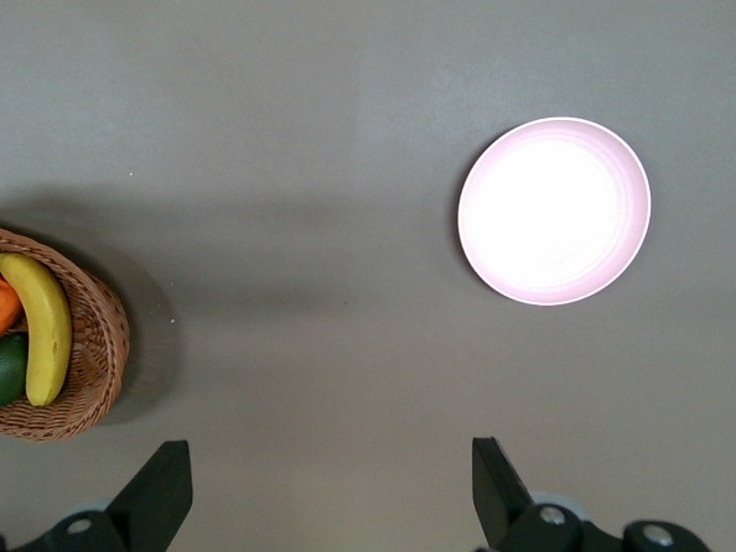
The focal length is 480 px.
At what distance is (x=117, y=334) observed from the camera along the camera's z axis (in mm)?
523

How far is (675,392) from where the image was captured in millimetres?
564

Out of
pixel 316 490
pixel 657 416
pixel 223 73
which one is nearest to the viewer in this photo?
pixel 223 73

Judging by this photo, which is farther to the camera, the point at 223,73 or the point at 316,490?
the point at 316,490

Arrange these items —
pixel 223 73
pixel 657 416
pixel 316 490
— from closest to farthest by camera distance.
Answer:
pixel 223 73 < pixel 657 416 < pixel 316 490

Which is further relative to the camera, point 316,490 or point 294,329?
point 316,490

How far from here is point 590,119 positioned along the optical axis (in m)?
0.501

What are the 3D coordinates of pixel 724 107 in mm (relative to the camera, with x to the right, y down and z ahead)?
(366, -174, 490)

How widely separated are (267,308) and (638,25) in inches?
19.62

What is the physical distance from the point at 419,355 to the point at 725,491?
16.28 inches

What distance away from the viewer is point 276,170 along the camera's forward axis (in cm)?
53.5

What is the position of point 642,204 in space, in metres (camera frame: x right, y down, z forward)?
(0.286, -0.074, 0.498)

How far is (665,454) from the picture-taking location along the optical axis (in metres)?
0.583

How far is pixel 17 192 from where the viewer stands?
0.560 meters

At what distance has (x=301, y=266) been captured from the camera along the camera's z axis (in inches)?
21.99

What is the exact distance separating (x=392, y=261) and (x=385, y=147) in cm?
12.7

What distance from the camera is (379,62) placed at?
0.502 metres

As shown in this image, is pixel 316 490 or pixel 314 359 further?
pixel 316 490

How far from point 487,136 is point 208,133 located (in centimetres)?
30.6

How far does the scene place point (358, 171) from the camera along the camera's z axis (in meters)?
0.529

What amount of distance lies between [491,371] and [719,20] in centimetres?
43.1

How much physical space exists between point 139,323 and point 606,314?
0.557m

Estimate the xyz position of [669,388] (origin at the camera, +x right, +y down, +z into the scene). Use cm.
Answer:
(35.4, 13.2, 56.3)
